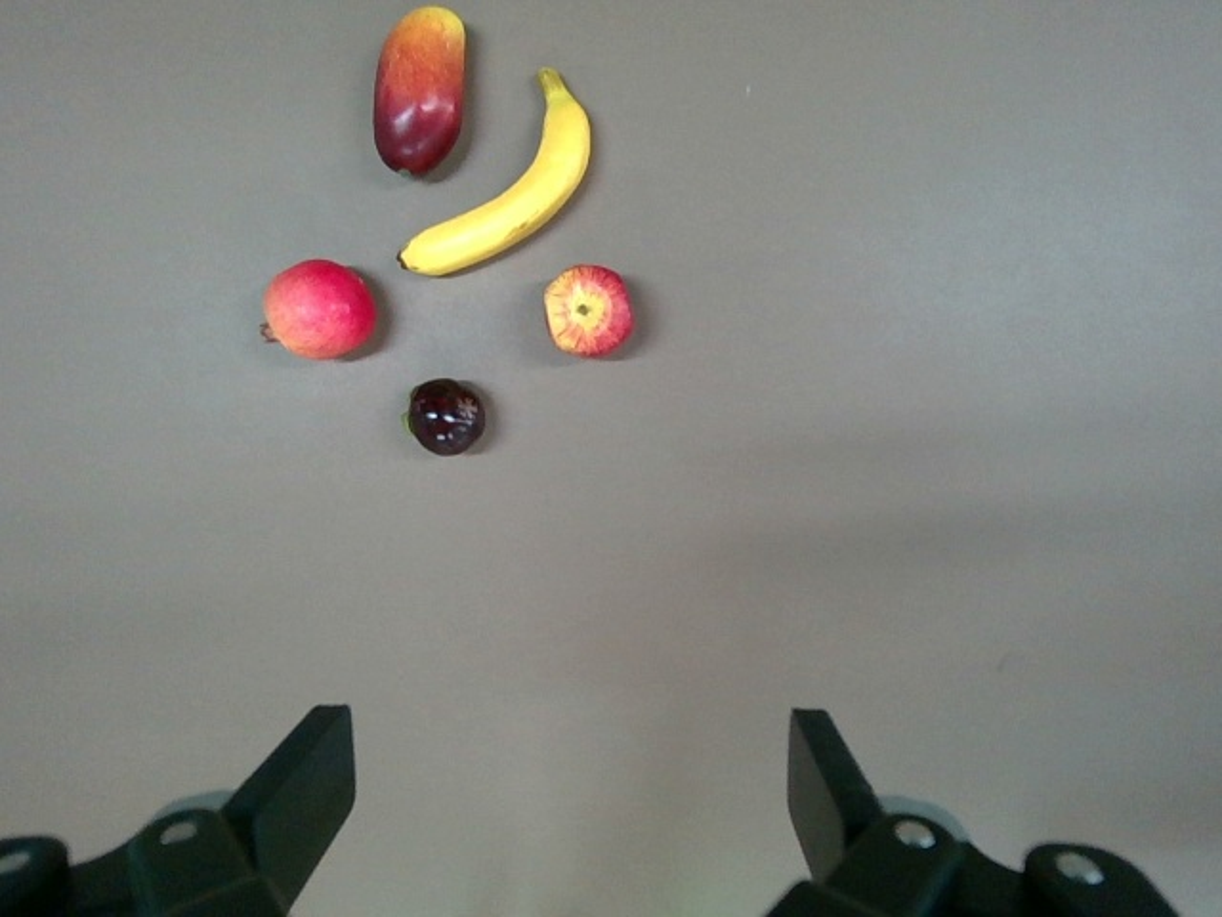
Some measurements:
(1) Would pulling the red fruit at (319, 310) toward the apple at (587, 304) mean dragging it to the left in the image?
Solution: no
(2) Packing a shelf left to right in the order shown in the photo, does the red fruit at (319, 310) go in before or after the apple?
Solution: before
